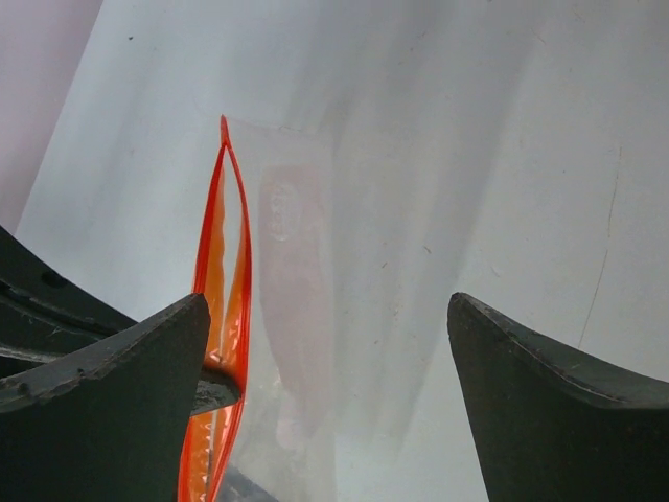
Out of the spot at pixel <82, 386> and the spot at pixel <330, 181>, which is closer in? The closer one is the spot at pixel <82, 386>.
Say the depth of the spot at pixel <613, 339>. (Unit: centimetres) The camera is 29.1 cm from the spot at pixel <613, 339>.
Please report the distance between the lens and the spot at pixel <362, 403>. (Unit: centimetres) It's roughly 35.9 cm from the lens.
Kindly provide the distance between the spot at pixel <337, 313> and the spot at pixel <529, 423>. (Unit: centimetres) The distance is about 29.4 cm.
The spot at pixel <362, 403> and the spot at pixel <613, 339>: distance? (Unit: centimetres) It's about 18.4 cm.
